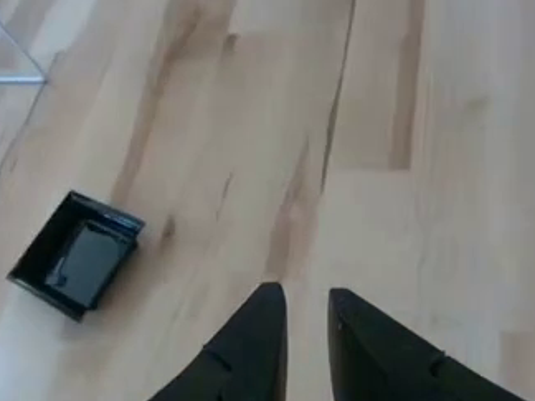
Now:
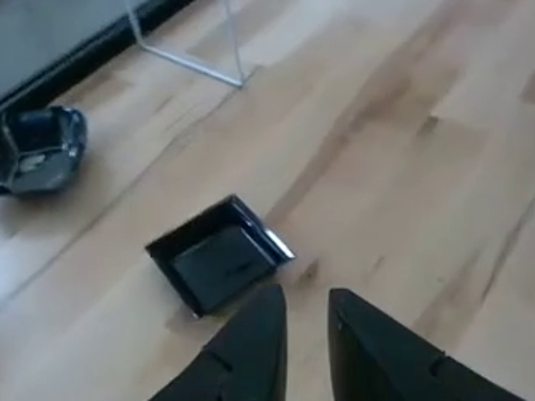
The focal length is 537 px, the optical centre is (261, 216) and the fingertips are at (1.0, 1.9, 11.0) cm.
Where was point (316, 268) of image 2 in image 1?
[172, 224]
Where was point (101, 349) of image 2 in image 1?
[9, 385]
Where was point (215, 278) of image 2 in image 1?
[86, 275]
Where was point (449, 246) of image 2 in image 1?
[281, 150]
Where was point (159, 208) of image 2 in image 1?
[10, 234]
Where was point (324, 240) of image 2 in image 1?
[171, 194]
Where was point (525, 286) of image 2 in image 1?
[353, 152]
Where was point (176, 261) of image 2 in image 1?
[43, 276]
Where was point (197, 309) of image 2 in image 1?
[76, 311]
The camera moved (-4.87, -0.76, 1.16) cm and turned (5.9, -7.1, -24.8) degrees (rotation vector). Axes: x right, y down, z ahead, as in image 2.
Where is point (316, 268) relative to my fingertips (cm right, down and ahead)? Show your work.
Same point in image 1: (172, 224)
Lens distortion: small
Without the rotation = (172, 224) rotated by (-5.9, 7.1, 24.8) degrees = (230, 254)
Shift in x = 230 − 316 = -86 px
Pixels from centre = 230 − 261 = -31 px
Depth = (focal length × move right − pixels from centre × move ahead) ÷ shift = (537 × (-4.87) − (-31) × 1.16) ÷ (-86) = (-2615.19 − (-35.96)) ÷ (-86) = -2579.23 ÷ (-86) = 30.0 cm
Right of the camera = (x − centre x) × depth ÷ focal length = (316 − 261) × 30.0 ÷ 537 = 3.1 cm
Down from the camera = (y − centre y) × depth ÷ focal length = (268 − 216) × 30.0 ÷ 537 = 2.9 cm
Offset = (right, down, depth) − fingertips = (3.1, 2.9, 30.0) − (1.0, 1.9, 11.0) = (2.1, 1.0, 19.0) cm
Between the fingers? no
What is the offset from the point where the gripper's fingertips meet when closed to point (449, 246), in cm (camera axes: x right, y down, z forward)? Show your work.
Same point in image 1: (281, 150)
Lens distortion: small
Without the rotation = (281, 150) rotated by (-5.9, 7.1, 24.8) degrees = (360, 232)
Shift in x = 360 − 449 = -89 px
Pixels from centre = 360 − 261 = 99 px
Depth = (focal length × move right − pixels from centre × move ahead) ÷ shift = (537 × (-4.87) − 99 × 1.16) ÷ (-89) = (-2615.19 − 114.84) ÷ (-89) = -2730.03 ÷ (-89) = 30.7 cm
Right of the camera = (x − centre x) × depth ÷ focal length = (449 − 261) × 30.7 ÷ 537 = 10.7 cm
Down from the camera = (y − centre y) × depth ÷ focal length = (246 − 216) × 30.7 ÷ 537 = 1.7 cm
Offset = (right, down, depth) − fingertips = (10.7, 1.7, 30.7) − (1.0, 1.9, 11.0) = (9.7, -0.2, 19.7) cm
Between the fingers? no
